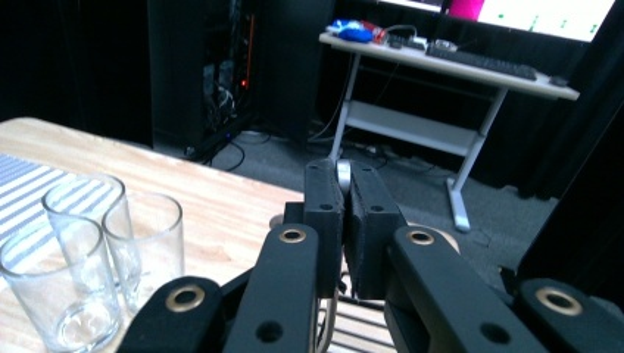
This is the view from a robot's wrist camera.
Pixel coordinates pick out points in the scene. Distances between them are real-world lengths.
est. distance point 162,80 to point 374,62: 1.1 meters
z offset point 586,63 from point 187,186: 1.1 meters
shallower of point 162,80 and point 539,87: Point 539,87
